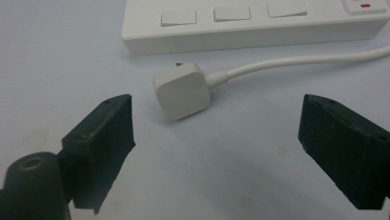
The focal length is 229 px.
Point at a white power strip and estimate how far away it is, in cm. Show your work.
Pixel: (251, 3)
Opposite edges: (125, 11), (389, 11)
Size in pixels = 389 - 125 = 264 px
Physical size ~ 21.0 cm
Depth = focal length * physical size / size in pixels = 229 * 21.0 / 264 = 18.2 cm
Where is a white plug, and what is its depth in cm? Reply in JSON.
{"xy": [182, 89], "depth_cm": 15.6}
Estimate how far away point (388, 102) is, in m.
0.166
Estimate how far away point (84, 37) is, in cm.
22.4
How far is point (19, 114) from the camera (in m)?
0.194
